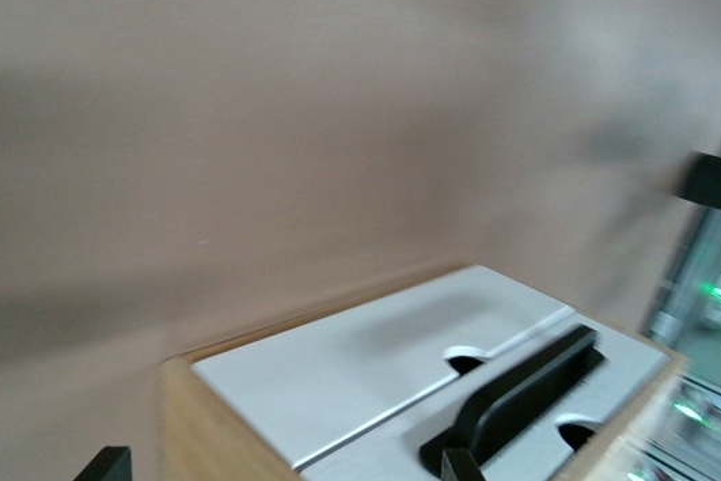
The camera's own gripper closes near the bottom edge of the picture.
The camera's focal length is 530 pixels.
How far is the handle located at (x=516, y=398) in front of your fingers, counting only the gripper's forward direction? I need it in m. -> Approx. 0.123m.
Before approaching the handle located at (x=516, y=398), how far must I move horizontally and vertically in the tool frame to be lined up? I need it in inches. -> Move 4.6in right and 1.0in down.
